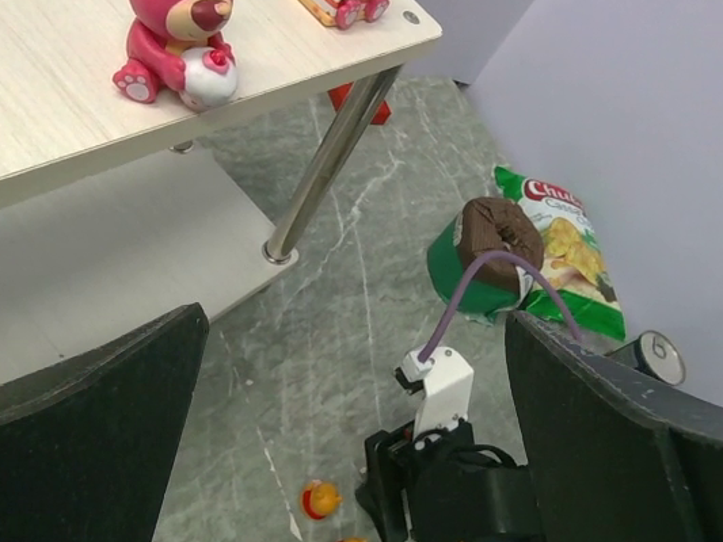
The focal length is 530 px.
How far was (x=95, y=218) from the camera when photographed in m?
0.479

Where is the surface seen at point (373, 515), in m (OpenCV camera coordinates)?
(0.011, 0.222, 0.485)

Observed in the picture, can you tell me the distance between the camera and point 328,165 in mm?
428

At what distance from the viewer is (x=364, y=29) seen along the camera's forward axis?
11.77 inches

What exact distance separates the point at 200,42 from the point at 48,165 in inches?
2.71

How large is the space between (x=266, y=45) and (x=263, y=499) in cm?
38.9

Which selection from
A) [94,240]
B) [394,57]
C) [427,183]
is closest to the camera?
[394,57]

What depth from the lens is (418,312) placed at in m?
0.669

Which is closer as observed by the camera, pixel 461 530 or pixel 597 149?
pixel 461 530

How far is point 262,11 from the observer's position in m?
0.265

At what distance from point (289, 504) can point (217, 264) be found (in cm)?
23.1

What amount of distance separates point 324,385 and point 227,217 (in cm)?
20.2

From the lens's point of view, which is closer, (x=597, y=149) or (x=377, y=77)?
(x=377, y=77)

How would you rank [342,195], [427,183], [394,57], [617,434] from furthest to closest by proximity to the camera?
[427,183] → [342,195] → [394,57] → [617,434]

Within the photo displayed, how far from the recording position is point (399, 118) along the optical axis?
0.866 m

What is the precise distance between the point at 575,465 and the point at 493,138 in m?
0.929

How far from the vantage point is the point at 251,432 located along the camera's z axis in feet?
1.661

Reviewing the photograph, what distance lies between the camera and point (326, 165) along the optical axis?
429 millimetres

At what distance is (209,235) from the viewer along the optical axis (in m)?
0.521

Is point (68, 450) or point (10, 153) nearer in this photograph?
point (68, 450)

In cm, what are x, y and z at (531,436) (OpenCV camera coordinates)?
(3.9, 3.9, 12.3)

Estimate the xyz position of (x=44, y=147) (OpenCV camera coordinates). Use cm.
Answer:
(-10.5, -4.1, 17.5)

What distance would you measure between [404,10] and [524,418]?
0.286 metres
